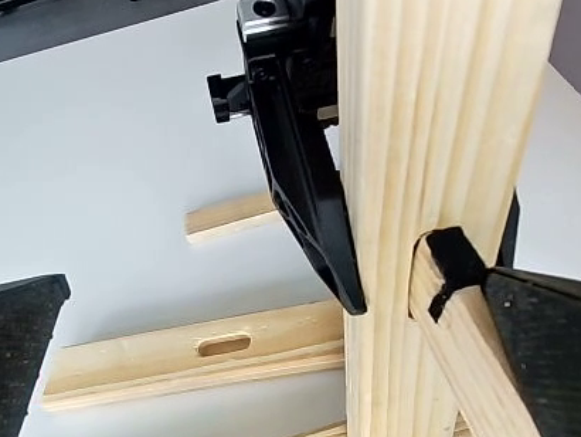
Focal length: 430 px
[request] how much further back is the point at 245,193 compared to the point at 155,419
Answer in cm. Answer in JSON.
[reply] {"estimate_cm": 11}
[request] Is the camera more than 20cm away from the point at 156,226? Answer in JSON.
[reply] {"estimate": true}
[request] Measure the point at 245,222 to the point at 245,193, straight line. Answer in cm. Answer in JSON.
[reply] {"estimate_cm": 3}
[request] Taking the point at 0,319 as the closer one, how much farther is the point at 197,253 in cm? Answer in JSON.
[reply] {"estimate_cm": 23}
[request] Estimate the distance from the camera to the point at 233,310. Answer in cm. Answer in JSON.
[reply] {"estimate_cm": 26}
[request] Tell me the distance from the viewpoint to the point at 245,222. Answer in cm. Answer in JSON.
[reply] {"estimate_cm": 30}
[request] What's the as-the-crow-flies distance from the point at 156,226 to the point at 197,253 in cm? Answer in JSON.
[reply] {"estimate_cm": 5}
